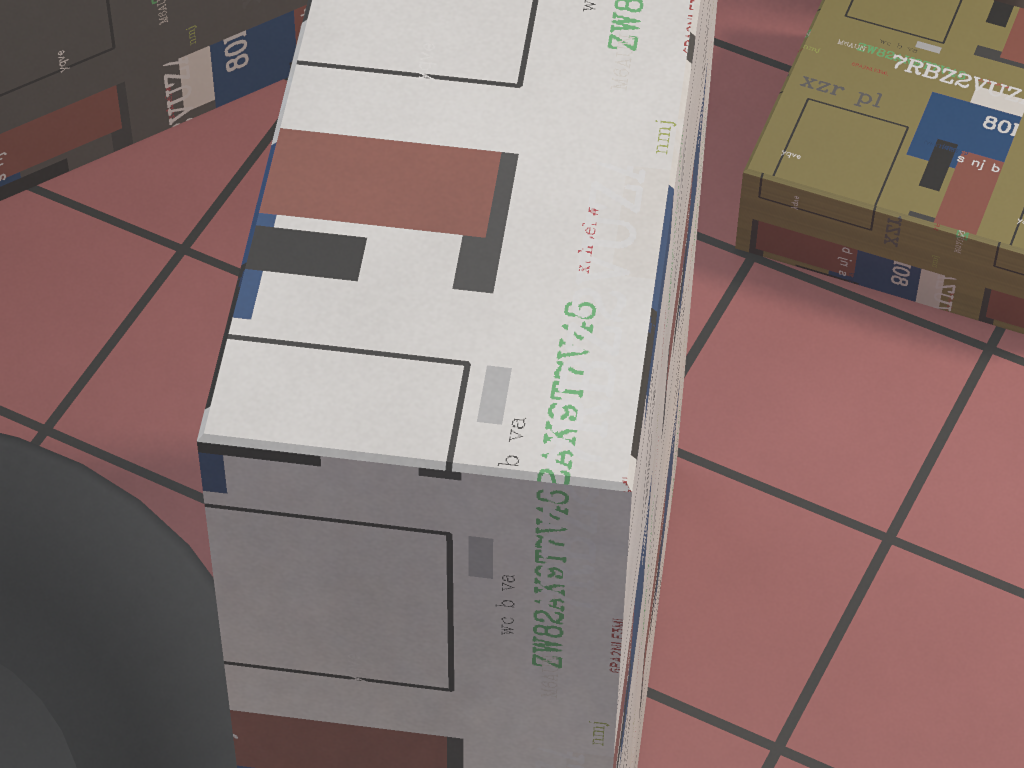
Where along the depth axis is pixel column 199, row 35, counting from the camera? A rough figure will do. Spell it out.
six hundred eighty-two millimetres
Depth estimate for pixel column 983, row 202, please. A rough figure will do. Spell it out.
six hundred fifty-two millimetres
From where this photo was taken, how far away is pixel column 602, row 138? A rough figure will do. Spell it out.
four hundred eleven millimetres
